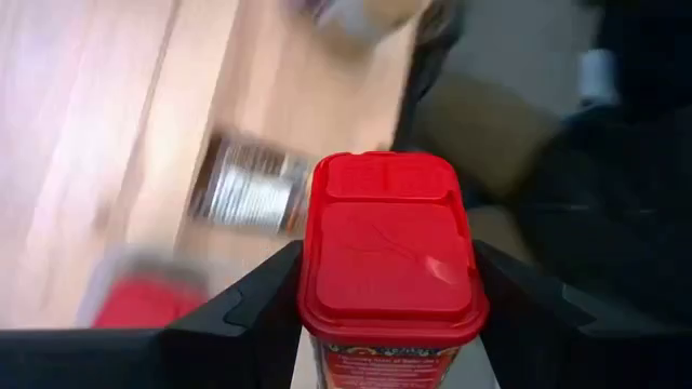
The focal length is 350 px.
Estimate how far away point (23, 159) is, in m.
0.240
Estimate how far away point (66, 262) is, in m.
0.253
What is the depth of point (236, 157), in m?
0.304
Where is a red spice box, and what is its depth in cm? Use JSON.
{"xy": [393, 303], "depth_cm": 7.8}
